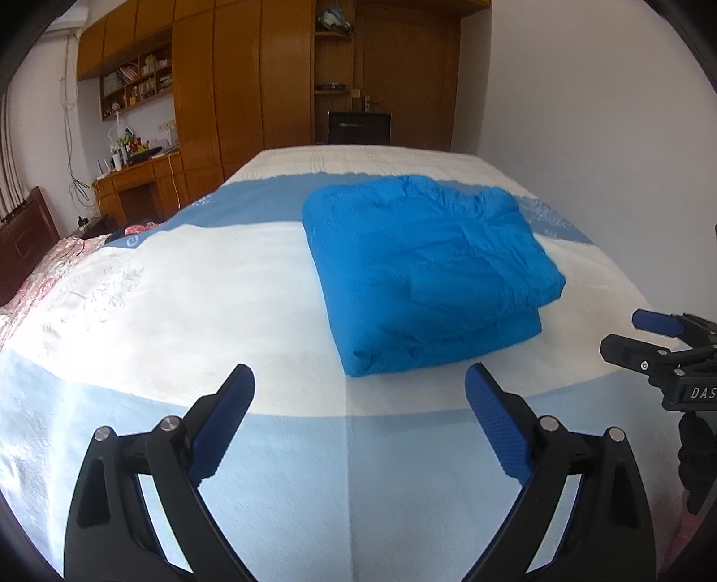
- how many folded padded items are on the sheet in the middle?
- There is one folded padded item there.
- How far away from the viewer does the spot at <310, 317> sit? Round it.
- 27 centimetres
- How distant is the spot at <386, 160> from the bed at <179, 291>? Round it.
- 74 centimetres
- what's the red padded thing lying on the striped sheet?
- The padded item on the sheet is bright blue, not red, and looks like a folded jacket or quilt.
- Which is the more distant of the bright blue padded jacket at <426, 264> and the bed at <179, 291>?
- the bed
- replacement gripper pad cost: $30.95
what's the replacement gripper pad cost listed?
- The replacement gripper pad cost is $30.95.
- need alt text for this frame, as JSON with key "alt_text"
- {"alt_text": "Gripper view of a folded padded item on a blue and white sheet, with wooden cabinets in the background"}
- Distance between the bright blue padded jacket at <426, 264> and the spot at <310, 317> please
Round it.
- 13 centimetres
